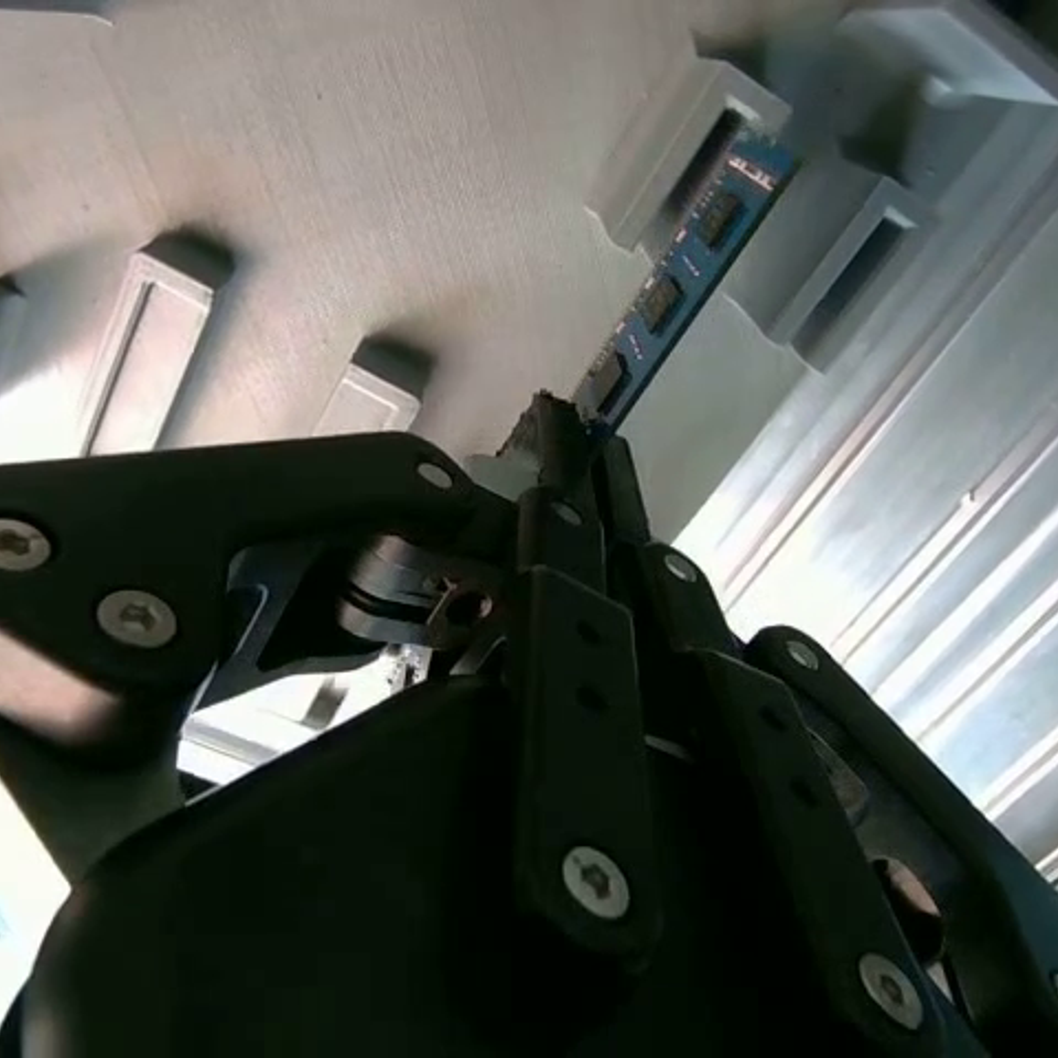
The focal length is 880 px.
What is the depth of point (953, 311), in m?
0.19
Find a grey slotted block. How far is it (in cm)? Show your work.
Pixel: (704, 89)
Edges: (603, 221), (746, 77)
Apparent size = sqrt((746 - 603)^2 + (221 - 77)^2) = 203 px
Actual size ≈ 3.6 cm
Depth = focal length * actual size / apparent size = 880 * 3.6 / 203 = 15.6 cm
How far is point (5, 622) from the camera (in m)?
0.07
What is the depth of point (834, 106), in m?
0.17
